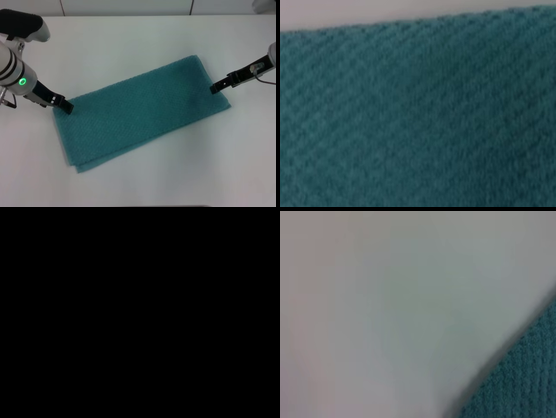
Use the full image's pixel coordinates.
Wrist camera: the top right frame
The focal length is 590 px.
In camera coordinates, the spot at (480,139) has a depth of 26 centimeters.
The towel seen at (349,164) sits 27 centimeters from the camera.
The range from the camera to the spot at (285,45) is 28 centimeters.
The estimated distance from the spot at (280,139) to the towel seen at (349,164) is 3 centimeters.
